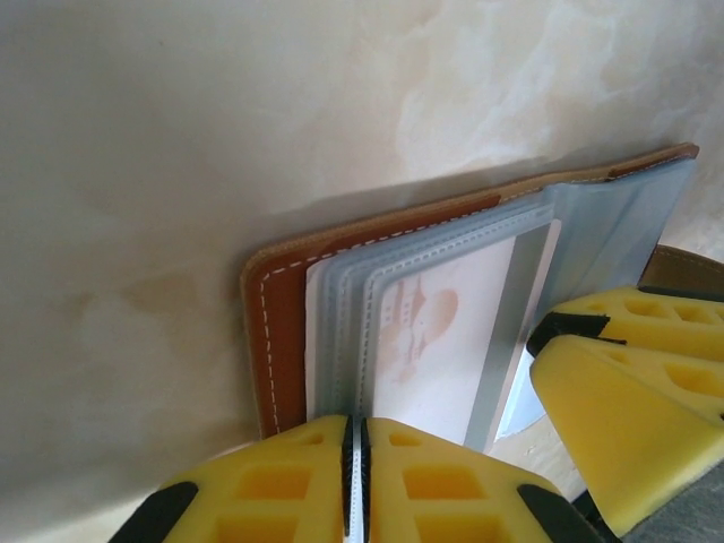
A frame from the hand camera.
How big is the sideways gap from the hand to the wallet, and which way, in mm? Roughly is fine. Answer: 8 mm to the right
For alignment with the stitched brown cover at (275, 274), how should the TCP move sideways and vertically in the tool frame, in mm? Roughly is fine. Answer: 13 mm to the left; 41 mm up
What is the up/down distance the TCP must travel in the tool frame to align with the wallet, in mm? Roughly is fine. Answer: 27 mm up
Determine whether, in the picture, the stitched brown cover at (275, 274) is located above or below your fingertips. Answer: above
